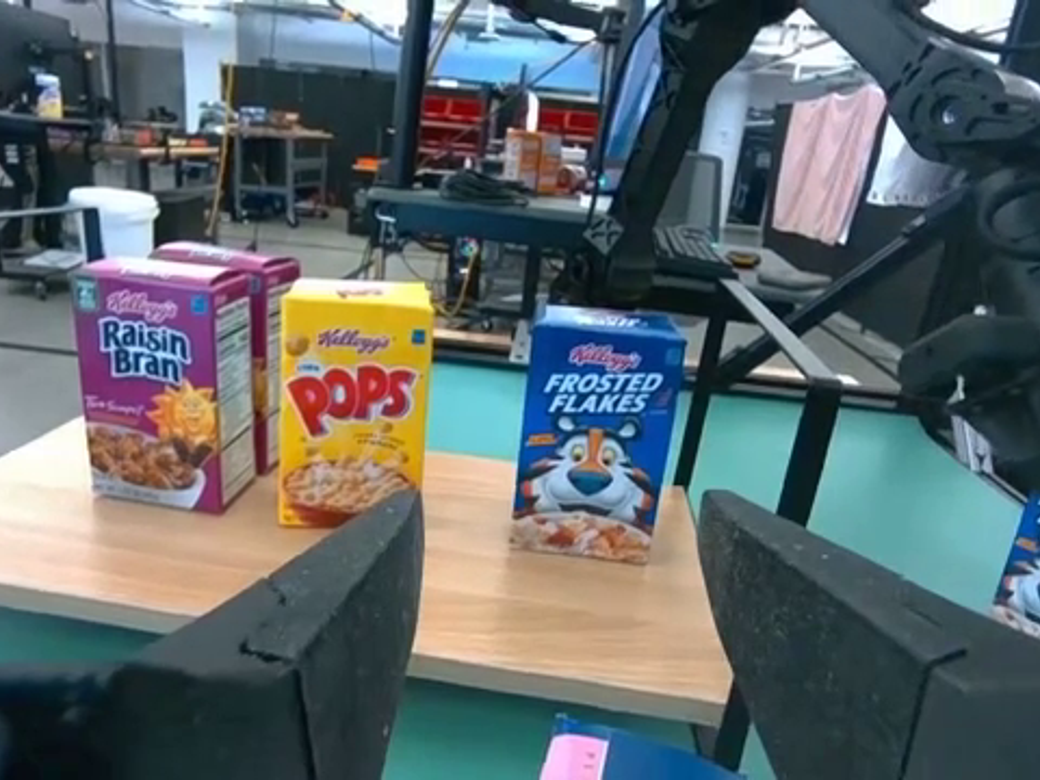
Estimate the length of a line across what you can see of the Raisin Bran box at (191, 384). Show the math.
True size ≈ 8.4 cm
Edges: (81, 384), (254, 384)
Size in pixels = 254 - 81 = 173 px
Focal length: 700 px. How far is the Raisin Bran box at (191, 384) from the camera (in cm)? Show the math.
Depth = focal length · true size / size in pixels = 700 · 8.4 / 173 = 34.0 cm
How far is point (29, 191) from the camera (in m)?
3.25
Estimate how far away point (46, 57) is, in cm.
318.0
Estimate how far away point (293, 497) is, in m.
0.36
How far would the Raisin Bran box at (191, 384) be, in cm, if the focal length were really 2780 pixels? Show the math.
Depth = focal length · true size / size in pixels = 2780 · 8.4 / 173 = 135.0 cm
